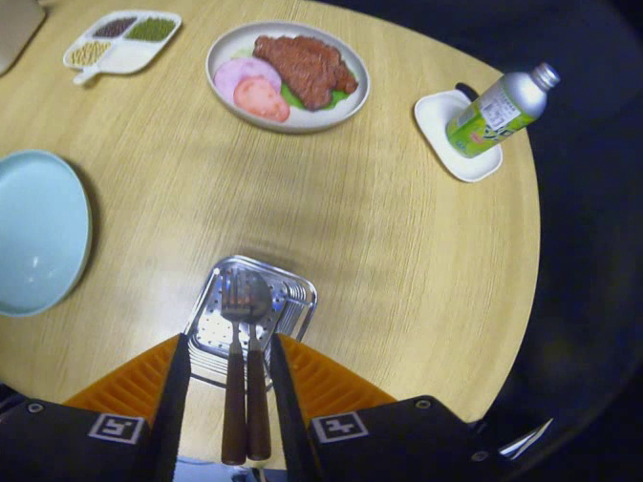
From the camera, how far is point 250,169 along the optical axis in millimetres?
309

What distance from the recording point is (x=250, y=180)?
30.7 cm

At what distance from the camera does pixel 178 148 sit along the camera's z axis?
0.965 ft

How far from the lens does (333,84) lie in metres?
0.320

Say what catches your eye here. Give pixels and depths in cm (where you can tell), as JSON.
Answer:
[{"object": "spoon", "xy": [258, 393]}, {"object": "blue plate", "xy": [24, 232], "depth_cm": 22.7}, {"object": "wire cutlery holder", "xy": [300, 301]}]

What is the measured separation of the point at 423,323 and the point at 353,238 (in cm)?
13.7

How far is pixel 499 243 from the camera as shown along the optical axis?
0.371 meters

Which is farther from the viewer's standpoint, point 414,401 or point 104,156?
point 104,156

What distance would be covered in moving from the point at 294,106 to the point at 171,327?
12.00 inches

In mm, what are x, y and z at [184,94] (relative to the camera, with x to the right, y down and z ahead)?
(-152, -199, 305)

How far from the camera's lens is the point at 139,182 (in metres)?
0.278

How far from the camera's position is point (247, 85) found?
1.004 feet

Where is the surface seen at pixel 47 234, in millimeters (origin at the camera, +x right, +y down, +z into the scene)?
(-283, -1, 236)

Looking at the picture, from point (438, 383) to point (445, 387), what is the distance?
0.017m

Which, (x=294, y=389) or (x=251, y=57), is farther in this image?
(x=251, y=57)

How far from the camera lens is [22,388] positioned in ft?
0.646

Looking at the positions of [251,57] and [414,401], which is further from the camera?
[251,57]

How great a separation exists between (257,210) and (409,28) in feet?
1.867
